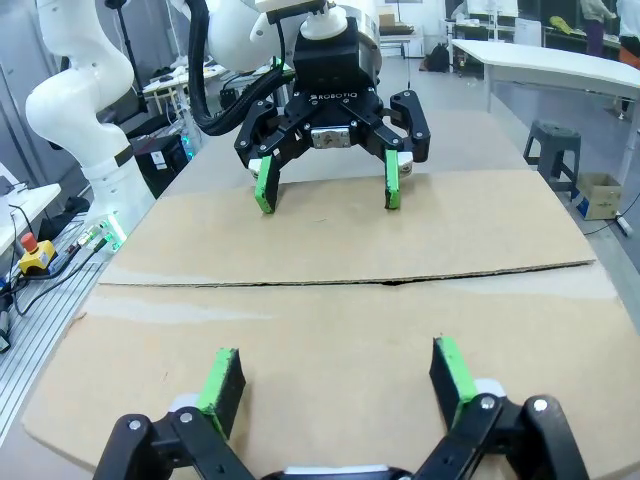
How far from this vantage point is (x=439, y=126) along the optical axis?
0.625 meters

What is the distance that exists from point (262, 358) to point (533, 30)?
14.731 feet

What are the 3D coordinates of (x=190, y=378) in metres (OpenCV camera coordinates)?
(-0.066, 0.066, 0.168)

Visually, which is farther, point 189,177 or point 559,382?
point 189,177

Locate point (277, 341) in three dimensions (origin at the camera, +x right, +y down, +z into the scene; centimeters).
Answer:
(-2.2, 4.8, 18.1)

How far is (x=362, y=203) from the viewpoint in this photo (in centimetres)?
26.5

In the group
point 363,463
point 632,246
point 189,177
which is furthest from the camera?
point 632,246

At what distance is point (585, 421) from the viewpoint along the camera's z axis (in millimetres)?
107

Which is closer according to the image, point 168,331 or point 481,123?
point 168,331

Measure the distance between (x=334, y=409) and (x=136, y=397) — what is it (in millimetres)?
103

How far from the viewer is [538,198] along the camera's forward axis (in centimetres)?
24.2

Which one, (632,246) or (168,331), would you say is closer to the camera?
(168,331)

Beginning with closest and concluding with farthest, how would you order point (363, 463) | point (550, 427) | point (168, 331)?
point (550, 427)
point (363, 463)
point (168, 331)

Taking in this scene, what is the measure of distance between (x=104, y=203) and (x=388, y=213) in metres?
0.627

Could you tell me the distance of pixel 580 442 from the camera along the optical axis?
0.099 meters

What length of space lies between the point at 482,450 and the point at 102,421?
17.6 centimetres

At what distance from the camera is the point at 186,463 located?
90mm

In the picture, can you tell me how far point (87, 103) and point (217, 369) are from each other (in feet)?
1.969

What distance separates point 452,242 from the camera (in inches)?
8.59

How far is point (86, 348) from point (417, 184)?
264mm

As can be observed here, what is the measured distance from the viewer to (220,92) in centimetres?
188.8

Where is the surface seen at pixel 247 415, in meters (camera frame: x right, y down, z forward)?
(-0.033, 0.075, 0.149)

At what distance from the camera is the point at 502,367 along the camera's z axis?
148mm
